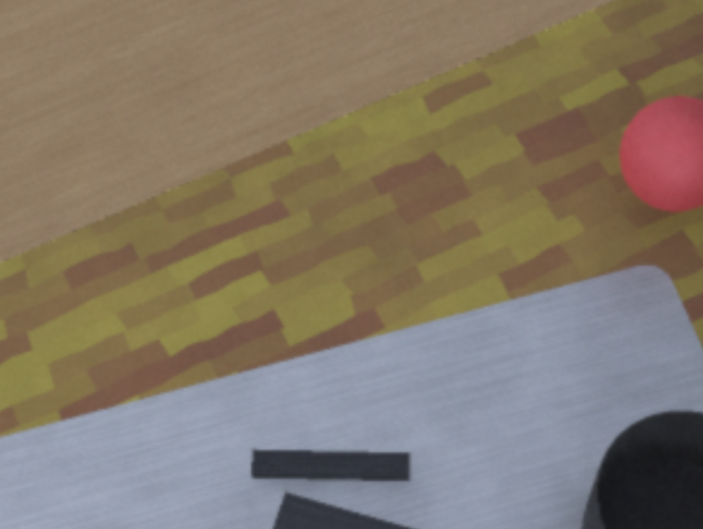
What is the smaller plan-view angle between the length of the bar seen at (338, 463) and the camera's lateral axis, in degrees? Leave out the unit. 2
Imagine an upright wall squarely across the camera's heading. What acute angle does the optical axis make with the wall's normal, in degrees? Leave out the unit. 61
